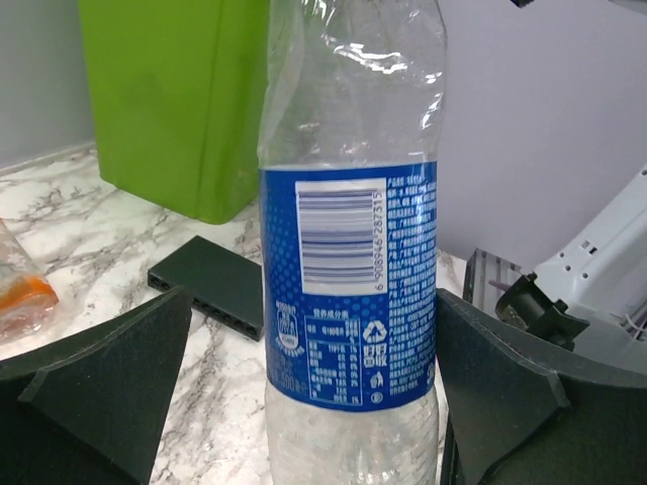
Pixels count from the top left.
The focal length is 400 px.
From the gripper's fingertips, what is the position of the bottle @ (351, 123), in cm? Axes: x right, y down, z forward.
(1.3, -5.2, -4.4)
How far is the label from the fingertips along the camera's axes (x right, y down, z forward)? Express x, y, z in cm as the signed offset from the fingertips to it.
(1.3, -2.2, -4.1)
